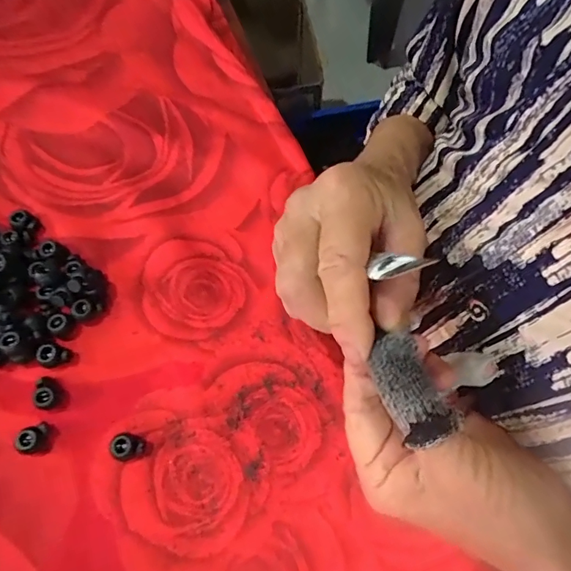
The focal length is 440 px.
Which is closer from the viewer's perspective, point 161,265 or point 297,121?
point 161,265

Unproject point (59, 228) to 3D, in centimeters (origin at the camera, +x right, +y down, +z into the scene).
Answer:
(-16.0, -4.0, 30.9)

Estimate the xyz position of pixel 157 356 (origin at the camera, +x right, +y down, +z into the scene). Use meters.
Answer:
(-0.082, 0.045, 0.279)

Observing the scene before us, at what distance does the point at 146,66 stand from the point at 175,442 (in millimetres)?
300

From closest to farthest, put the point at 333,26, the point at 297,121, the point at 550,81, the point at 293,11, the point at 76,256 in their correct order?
the point at 550,81, the point at 76,256, the point at 297,121, the point at 293,11, the point at 333,26

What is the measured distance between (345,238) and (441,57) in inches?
7.02

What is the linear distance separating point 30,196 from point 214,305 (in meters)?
0.162

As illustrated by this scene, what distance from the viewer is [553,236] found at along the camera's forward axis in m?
0.174

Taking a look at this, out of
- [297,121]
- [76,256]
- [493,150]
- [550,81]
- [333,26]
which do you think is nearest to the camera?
[550,81]

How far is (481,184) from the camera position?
0.688 ft

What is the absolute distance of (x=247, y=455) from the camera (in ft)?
0.845

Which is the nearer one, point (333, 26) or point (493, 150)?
point (493, 150)

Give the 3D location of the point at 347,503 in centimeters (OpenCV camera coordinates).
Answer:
(3.5, 12.4, 24.8)

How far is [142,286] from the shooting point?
299mm

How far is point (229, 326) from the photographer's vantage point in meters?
0.284

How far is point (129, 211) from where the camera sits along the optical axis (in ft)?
1.031

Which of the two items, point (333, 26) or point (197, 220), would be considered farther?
point (333, 26)

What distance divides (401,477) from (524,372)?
0.249 ft

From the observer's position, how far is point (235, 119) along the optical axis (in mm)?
346

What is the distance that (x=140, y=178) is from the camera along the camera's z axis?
1.070 feet

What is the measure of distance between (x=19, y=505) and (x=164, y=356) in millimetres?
111

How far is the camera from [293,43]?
83.2 centimetres

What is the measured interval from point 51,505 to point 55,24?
381 mm
